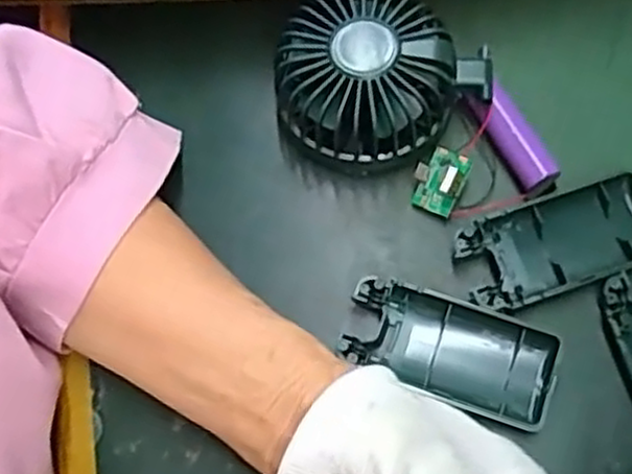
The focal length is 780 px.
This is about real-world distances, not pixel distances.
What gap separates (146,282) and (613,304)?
20.3 centimetres

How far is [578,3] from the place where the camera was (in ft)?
1.368

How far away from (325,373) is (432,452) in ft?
0.185

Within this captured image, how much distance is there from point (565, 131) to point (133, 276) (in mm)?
225

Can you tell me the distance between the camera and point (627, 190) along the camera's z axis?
0.360 meters

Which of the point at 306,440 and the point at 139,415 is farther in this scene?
the point at 139,415

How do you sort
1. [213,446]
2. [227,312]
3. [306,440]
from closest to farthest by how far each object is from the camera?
[306,440] < [227,312] < [213,446]

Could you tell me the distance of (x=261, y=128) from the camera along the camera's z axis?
0.404 meters

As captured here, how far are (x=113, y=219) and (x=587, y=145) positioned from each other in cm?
23.2

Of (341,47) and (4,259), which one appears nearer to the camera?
(4,259)

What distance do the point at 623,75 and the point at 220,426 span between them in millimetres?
264

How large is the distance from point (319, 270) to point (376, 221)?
0.037 meters

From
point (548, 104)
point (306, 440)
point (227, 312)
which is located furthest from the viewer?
point (548, 104)

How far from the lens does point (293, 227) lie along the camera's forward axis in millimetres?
387

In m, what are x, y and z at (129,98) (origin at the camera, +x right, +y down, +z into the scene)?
(-0.084, -0.062, 0.356)

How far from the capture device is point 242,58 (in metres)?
0.416

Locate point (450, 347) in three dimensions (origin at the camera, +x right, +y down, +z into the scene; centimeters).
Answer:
(5.9, 4.9, 34.2)

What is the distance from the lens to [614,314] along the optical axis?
343mm

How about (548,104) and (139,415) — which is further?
(548,104)

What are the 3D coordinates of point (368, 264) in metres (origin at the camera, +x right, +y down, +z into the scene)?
(0.025, 0.013, 0.374)

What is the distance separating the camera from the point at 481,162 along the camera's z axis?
0.381 metres

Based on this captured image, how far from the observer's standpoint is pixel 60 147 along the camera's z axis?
0.313m

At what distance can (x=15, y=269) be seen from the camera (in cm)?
32.0
